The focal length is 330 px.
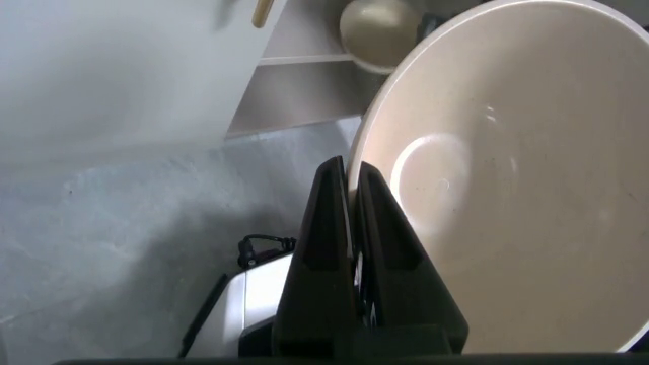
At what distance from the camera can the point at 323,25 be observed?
0.455 metres

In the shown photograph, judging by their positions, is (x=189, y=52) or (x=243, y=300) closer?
(x=189, y=52)

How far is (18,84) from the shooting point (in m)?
0.301

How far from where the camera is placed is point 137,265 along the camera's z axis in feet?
2.178

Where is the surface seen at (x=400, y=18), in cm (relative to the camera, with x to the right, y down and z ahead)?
(12.3, -26.6, 52.1)

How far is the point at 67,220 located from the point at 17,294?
0.471 feet

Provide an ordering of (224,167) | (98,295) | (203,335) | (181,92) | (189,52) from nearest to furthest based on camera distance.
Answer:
(189,52), (181,92), (203,335), (98,295), (224,167)

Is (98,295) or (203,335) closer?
(203,335)

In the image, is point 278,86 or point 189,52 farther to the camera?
point 278,86

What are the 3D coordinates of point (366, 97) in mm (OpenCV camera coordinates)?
(105, -212, 791)

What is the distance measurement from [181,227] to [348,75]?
512 millimetres

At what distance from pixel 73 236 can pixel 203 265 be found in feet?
0.810

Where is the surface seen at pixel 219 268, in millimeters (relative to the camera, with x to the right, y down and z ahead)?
(-231, 183, 737)

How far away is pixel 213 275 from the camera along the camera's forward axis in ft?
2.391

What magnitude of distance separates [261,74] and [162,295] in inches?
19.78

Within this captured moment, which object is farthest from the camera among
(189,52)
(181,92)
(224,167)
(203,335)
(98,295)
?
(224,167)

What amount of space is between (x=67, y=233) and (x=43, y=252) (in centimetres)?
4.8

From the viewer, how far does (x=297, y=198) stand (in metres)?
0.853

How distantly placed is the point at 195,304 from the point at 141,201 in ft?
0.807

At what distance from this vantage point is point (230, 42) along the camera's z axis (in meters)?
0.334

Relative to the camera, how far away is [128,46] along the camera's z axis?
0.292 metres

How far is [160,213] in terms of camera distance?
27.39 inches

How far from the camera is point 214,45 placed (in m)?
0.332
